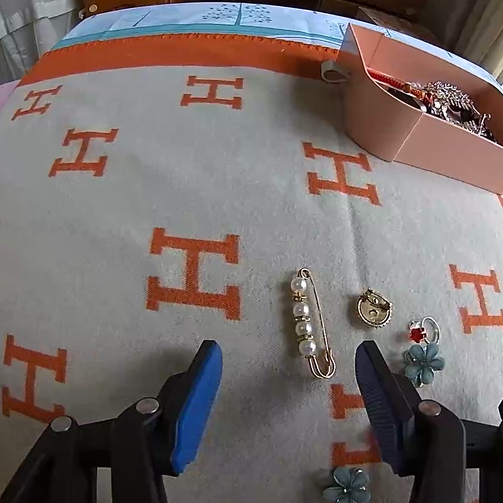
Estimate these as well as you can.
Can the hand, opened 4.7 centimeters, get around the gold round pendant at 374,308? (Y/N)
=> Y
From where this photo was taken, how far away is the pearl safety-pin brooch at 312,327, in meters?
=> about 0.146 meters
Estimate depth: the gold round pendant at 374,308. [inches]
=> about 6.0 inches
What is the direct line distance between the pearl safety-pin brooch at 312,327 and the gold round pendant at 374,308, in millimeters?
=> about 34 millimeters
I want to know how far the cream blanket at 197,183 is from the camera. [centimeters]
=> about 16.7 centimeters
